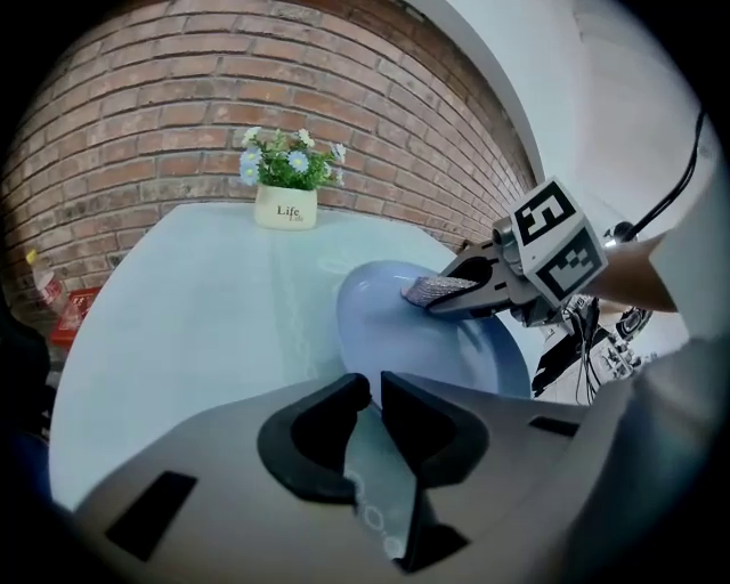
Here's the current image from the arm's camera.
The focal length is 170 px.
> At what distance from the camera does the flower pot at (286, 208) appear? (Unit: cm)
26.7 cm
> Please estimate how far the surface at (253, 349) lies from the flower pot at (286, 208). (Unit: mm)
245 mm
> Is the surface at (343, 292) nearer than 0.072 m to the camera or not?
No
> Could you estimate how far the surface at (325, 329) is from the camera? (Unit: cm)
16.2 cm
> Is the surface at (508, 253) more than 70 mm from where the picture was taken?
Yes
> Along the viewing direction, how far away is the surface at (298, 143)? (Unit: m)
0.224 m
